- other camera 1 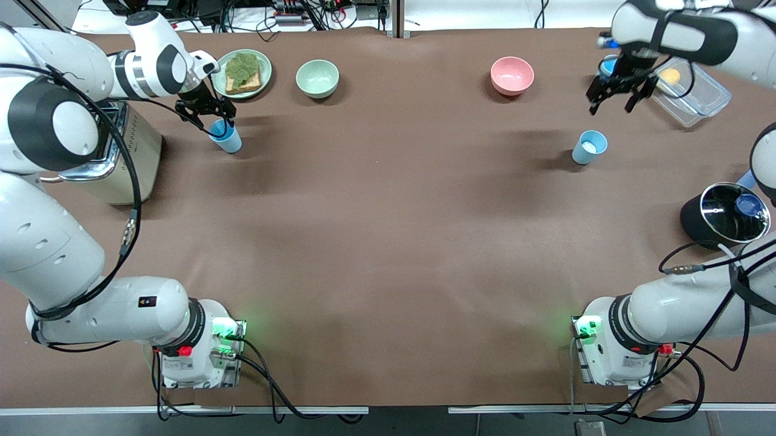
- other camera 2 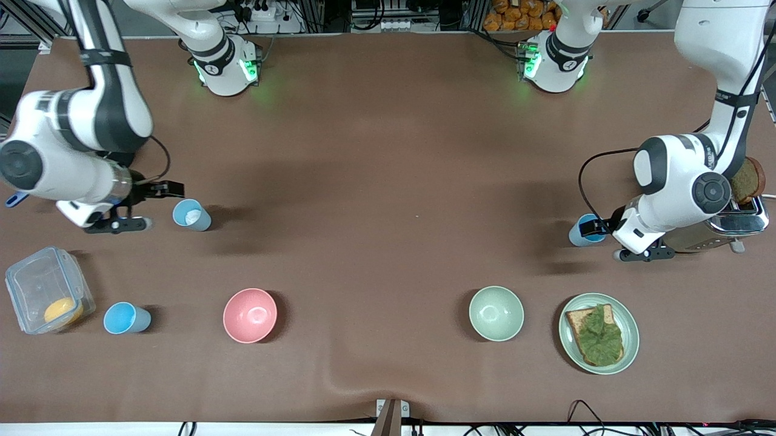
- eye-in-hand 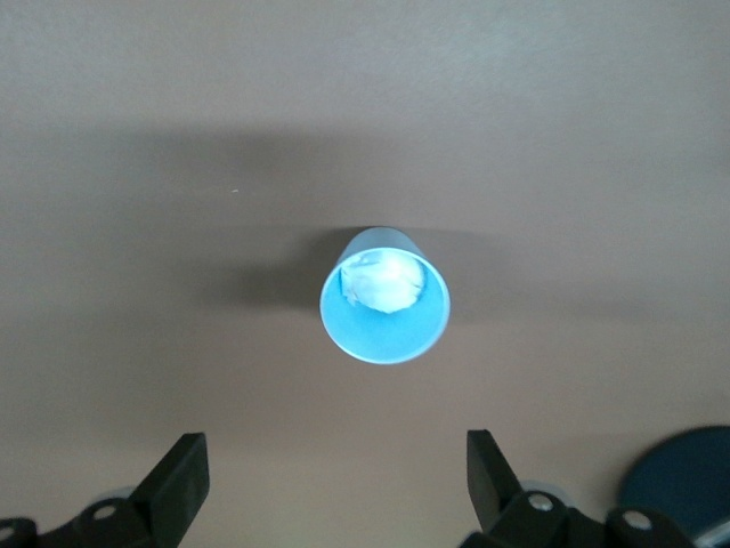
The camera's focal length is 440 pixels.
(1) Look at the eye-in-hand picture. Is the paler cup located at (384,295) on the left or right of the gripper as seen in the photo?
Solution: right
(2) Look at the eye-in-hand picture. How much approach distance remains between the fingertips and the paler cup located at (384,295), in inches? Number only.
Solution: 5.8
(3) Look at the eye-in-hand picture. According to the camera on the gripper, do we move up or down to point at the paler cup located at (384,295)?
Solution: up
